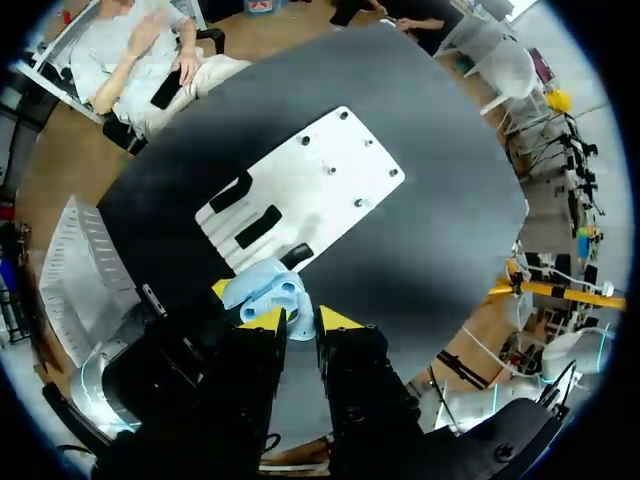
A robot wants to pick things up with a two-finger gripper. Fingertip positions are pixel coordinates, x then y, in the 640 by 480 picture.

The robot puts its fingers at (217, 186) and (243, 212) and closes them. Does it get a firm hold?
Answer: Yes

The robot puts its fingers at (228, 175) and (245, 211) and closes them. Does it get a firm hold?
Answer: Yes

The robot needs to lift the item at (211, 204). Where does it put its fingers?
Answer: [[226, 184], [242, 207]]

